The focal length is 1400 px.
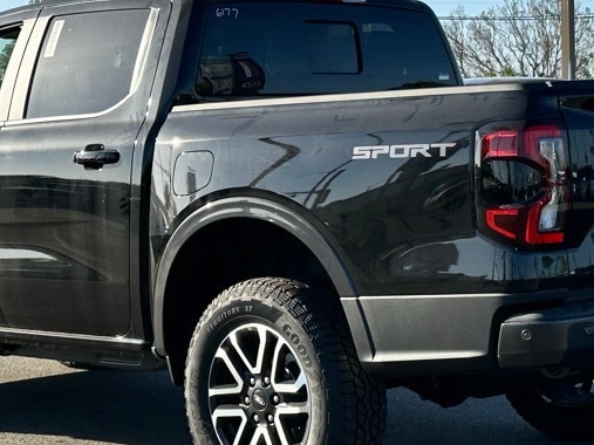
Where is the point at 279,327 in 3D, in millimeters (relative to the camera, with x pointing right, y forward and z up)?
(-61, 4865, -365)

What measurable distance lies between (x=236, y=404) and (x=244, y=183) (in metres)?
0.81

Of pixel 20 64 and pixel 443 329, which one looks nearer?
pixel 443 329

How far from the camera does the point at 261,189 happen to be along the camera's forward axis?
4.92 metres

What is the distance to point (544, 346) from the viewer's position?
4325 millimetres

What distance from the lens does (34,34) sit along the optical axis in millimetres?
6086

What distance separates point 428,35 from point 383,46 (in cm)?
32

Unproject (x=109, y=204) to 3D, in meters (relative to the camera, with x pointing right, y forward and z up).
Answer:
(-0.73, 5.43, 0.07)

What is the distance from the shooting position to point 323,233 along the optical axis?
474cm

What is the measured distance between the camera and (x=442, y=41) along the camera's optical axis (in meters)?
6.51

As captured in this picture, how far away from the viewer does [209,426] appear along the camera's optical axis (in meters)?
5.12

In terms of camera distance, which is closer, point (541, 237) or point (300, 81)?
point (541, 237)

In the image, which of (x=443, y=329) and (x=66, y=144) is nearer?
(x=443, y=329)

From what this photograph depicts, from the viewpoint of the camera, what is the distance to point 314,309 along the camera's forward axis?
15.8 feet

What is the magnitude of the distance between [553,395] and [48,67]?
262 cm

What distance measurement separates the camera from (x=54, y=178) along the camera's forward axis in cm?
564

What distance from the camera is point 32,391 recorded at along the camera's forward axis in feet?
25.4

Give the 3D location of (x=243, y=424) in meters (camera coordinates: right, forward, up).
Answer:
(-0.19, 5.05, -0.73)

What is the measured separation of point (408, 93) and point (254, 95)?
4.00ft

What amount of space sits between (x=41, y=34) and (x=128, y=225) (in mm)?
1174

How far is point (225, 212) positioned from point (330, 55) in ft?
4.22
